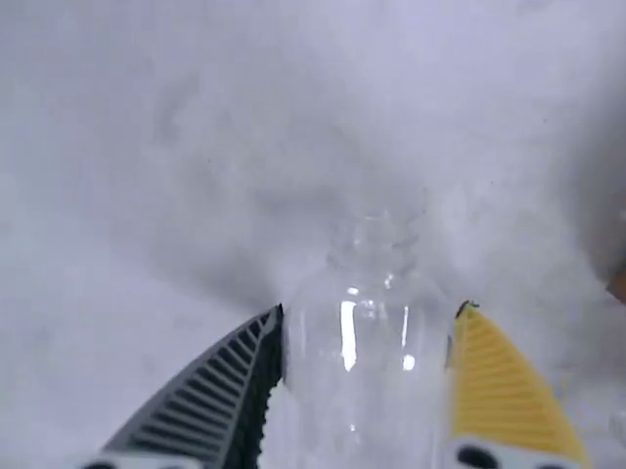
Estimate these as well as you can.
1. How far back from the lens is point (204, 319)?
approx. 13.6 cm
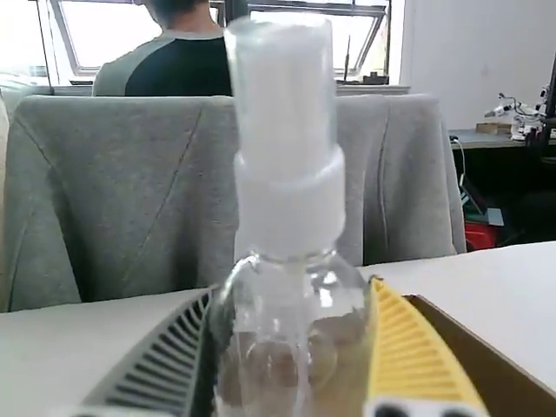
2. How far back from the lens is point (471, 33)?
approx. 270.6 cm
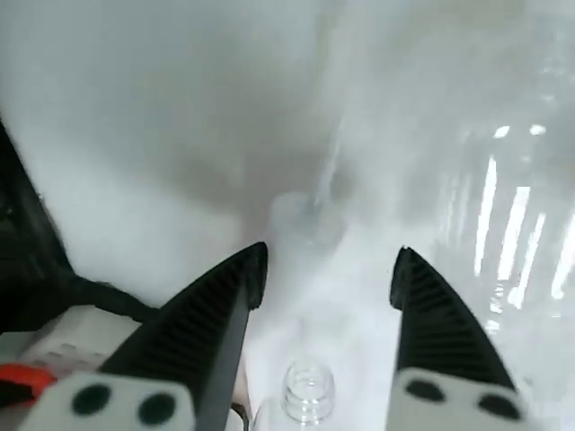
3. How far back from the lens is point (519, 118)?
approx. 11.7 cm
